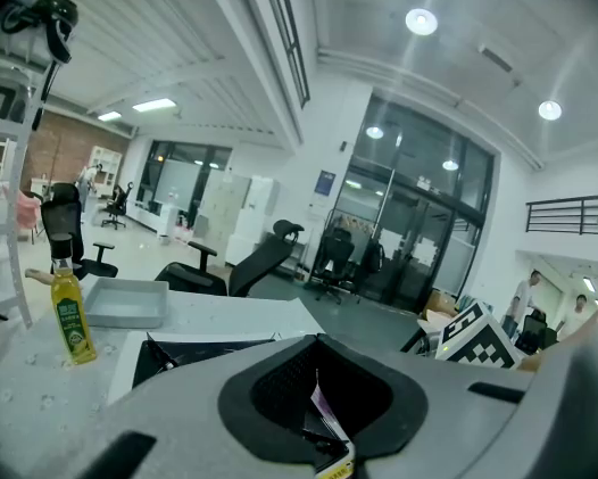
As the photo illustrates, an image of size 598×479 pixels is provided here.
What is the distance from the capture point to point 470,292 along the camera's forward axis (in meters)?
2.672

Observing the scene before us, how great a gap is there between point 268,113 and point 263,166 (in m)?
1.304

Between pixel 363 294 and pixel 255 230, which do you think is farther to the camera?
pixel 363 294

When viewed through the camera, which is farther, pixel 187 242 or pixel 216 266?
pixel 187 242

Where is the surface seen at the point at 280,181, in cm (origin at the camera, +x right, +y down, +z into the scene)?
(-36.9, -112.9, 327.9)

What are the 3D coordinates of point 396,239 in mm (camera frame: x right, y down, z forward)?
(1959, -18, 3173)

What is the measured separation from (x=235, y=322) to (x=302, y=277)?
2.798 meters

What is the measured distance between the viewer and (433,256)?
3.052m

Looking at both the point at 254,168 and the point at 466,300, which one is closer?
the point at 466,300

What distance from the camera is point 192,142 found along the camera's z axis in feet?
12.822

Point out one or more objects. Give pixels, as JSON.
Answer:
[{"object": "bottle", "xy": [73, 316]}]

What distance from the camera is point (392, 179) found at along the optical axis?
3.130 metres

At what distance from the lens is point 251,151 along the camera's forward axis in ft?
11.073

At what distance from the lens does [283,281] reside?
291.8 centimetres

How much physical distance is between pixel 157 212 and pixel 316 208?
443.7 centimetres

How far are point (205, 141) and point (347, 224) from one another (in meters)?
3.887

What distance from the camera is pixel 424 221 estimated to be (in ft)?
10.101

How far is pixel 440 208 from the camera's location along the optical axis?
300.8 cm
